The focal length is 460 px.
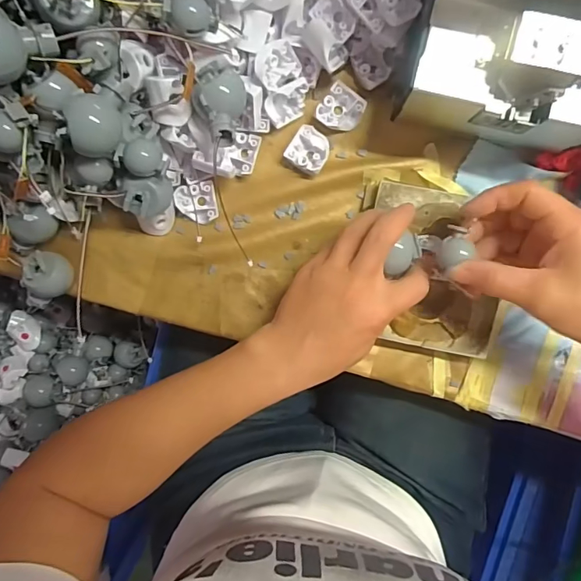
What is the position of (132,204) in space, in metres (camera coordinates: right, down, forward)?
(-0.112, -0.061, 0.327)

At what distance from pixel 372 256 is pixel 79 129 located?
195 mm

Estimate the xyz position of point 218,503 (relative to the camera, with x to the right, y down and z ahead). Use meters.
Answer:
(-0.066, 0.196, 0.427)

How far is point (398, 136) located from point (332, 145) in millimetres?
52

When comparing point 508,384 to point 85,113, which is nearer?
point 85,113

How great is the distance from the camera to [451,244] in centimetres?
30.2

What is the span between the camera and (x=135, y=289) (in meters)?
0.390

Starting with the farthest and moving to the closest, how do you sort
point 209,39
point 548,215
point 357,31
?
point 357,31 > point 209,39 > point 548,215

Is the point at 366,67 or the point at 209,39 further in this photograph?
the point at 366,67

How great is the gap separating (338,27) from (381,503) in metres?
0.388

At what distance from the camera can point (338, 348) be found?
0.301 metres

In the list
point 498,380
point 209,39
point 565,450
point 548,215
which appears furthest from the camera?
point 565,450

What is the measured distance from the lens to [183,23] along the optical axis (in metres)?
0.284

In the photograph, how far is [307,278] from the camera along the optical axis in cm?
30.6

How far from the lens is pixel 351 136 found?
36.5 centimetres

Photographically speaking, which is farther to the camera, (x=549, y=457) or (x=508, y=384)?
(x=549, y=457)

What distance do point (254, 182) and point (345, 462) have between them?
26.9 centimetres

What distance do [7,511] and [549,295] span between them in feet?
1.180

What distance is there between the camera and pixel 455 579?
0.864 feet

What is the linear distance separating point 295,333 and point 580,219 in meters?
0.178

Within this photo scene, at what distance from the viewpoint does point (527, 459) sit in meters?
0.783

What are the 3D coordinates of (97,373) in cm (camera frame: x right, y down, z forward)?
(-24.1, 10.4, 57.6)

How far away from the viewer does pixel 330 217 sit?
0.369m
